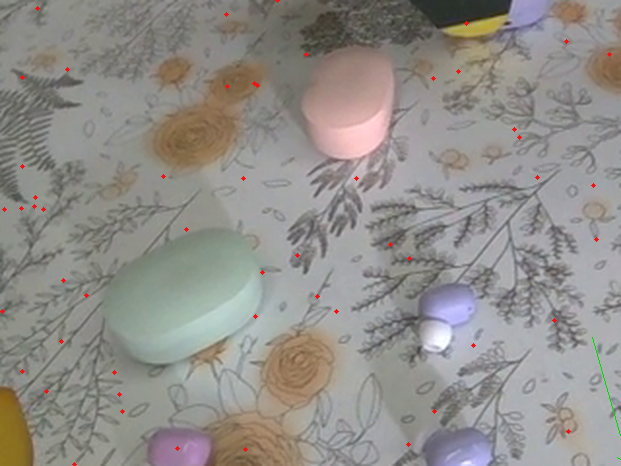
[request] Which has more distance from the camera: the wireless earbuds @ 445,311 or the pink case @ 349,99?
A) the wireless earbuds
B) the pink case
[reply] B
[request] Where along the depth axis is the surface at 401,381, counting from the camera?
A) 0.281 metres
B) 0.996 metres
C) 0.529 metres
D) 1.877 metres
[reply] A
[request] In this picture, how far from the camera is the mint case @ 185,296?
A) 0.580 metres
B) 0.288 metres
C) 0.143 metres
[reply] B
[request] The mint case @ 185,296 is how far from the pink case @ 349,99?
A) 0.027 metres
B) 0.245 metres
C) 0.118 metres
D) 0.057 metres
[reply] C
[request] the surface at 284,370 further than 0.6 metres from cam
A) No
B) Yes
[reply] A
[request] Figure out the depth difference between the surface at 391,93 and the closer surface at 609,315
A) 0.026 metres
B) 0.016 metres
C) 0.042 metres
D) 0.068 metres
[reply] D
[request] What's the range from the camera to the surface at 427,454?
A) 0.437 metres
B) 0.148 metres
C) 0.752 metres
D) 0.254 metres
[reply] D
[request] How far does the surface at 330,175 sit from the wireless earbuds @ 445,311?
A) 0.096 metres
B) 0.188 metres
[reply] A
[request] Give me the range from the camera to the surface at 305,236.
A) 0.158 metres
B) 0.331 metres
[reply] B
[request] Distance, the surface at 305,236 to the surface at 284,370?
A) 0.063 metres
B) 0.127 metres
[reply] A
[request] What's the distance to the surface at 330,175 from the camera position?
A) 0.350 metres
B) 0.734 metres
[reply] A
